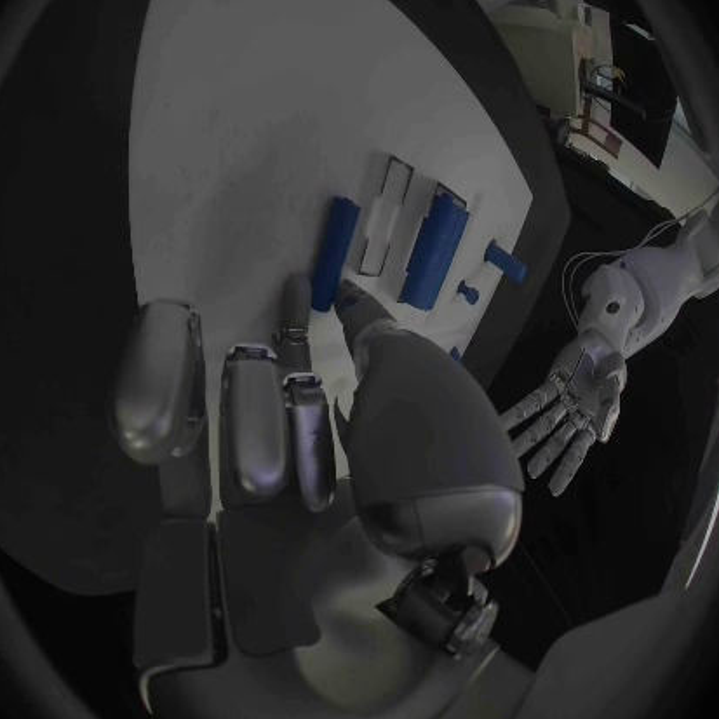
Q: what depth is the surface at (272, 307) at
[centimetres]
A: about 13.1 centimetres
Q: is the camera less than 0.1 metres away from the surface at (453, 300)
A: no
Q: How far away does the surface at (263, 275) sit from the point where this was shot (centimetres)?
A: about 11.8 centimetres
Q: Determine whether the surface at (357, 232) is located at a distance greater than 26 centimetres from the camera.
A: no
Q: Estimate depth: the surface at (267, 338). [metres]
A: about 0.138 metres
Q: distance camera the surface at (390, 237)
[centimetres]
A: about 15.0 centimetres
